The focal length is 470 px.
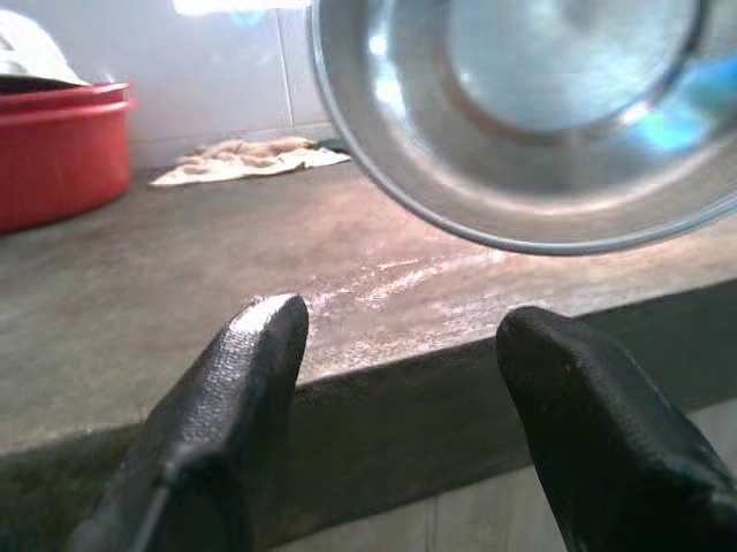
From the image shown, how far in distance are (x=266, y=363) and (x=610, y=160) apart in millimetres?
146

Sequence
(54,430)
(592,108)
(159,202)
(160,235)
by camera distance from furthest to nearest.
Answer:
(159,202), (160,235), (592,108), (54,430)

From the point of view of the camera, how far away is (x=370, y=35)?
0.538ft

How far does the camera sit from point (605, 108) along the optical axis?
0.160 metres

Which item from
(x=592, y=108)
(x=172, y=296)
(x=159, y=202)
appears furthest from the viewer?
(x=159, y=202)

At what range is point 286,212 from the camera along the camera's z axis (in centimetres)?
35.3

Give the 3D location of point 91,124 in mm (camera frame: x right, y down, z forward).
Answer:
(-231, -126, 383)

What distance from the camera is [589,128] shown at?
163mm

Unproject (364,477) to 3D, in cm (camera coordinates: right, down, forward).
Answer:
(-0.3, 7.2, 16.9)

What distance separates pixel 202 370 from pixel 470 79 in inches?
5.75

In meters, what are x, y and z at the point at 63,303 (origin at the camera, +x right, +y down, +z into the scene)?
(-0.139, 0.011, 0.211)

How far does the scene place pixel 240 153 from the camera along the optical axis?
562 mm

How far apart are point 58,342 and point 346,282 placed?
0.113m

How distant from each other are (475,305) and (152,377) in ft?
0.370

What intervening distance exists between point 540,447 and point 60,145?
425mm

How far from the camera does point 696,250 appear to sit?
0.615 ft

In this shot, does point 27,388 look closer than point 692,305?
Yes

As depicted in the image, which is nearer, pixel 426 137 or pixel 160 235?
pixel 426 137

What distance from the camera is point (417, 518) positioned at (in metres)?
0.194

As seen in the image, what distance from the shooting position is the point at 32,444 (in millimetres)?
127

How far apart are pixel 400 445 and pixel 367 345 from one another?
0.040m

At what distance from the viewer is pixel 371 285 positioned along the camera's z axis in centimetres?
20.2
